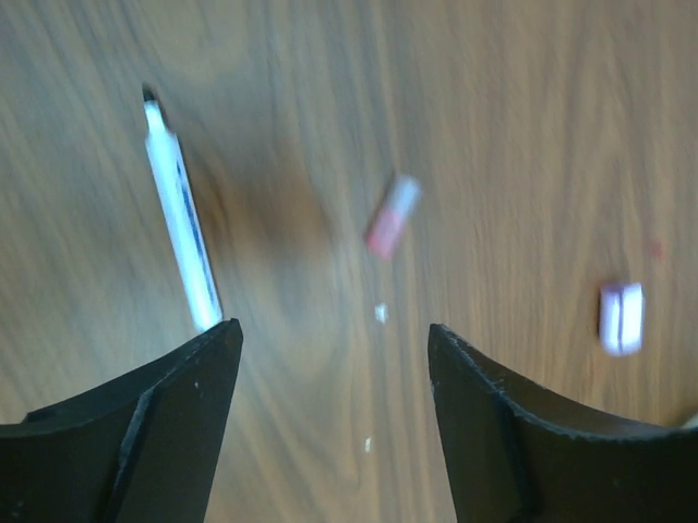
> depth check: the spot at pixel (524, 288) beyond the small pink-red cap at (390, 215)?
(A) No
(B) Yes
B
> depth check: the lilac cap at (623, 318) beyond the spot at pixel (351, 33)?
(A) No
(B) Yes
B
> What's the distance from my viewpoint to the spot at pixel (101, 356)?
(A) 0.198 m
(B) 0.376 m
A
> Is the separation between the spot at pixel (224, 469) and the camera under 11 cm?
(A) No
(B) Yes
A
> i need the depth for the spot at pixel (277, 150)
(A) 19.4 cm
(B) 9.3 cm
A
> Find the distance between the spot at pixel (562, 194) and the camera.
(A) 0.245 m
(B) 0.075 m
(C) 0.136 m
A
